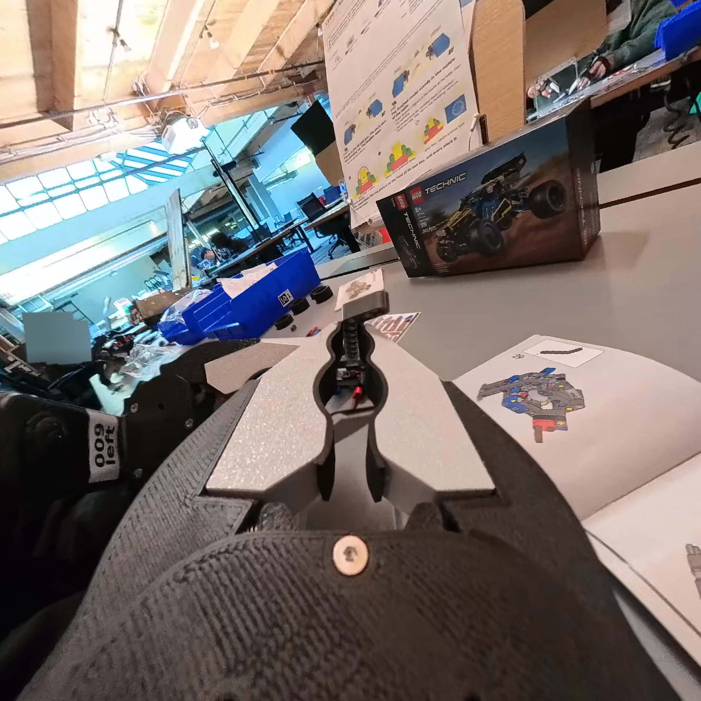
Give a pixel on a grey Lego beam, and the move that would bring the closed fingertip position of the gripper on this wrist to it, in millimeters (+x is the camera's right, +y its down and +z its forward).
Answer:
(366, 303), offset (7, -5, -30)

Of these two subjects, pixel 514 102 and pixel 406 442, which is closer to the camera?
pixel 406 442

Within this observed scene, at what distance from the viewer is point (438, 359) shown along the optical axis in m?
0.306

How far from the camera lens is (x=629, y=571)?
116mm

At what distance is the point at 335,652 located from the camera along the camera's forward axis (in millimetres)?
40

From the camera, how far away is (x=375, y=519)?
0.198 meters

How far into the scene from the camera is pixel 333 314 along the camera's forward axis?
569 millimetres

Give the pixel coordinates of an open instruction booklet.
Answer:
[531, 398]

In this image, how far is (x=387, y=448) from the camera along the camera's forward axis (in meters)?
0.072

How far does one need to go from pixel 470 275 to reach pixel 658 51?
192.1 cm

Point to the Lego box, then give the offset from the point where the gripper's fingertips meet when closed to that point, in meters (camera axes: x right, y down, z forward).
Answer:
(493, 216), offset (0.172, -0.147, 0.202)

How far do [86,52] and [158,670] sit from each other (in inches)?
224.39

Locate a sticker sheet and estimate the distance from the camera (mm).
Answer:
(390, 324), 420 mm

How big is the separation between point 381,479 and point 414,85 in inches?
24.38

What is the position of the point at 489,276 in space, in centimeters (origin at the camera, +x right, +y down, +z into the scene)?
(18.8, -10.0, 39.8)

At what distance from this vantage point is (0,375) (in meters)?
2.145

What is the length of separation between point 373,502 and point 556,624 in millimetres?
180

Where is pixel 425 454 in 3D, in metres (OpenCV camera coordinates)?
(0.018, 0.025, 0.071)

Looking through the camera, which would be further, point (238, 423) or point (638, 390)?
point (638, 390)

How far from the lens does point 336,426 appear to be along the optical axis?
29.4 cm

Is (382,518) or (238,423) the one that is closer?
(238,423)
